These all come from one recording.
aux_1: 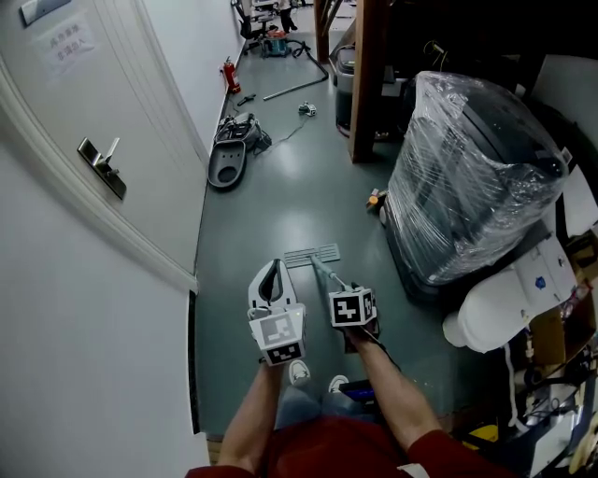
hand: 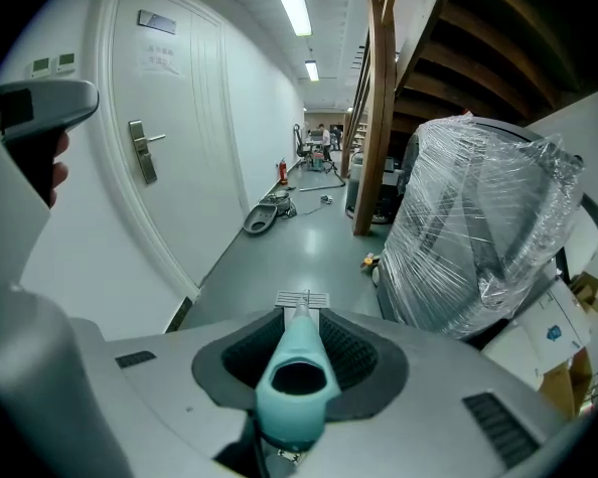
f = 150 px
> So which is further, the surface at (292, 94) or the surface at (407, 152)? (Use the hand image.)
the surface at (292, 94)
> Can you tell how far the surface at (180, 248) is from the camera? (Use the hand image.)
3.3 ft
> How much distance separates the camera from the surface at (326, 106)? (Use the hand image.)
11.9 ft
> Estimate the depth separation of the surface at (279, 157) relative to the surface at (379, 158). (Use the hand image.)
6.3 ft
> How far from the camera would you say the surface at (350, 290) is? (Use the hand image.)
3.9 ft
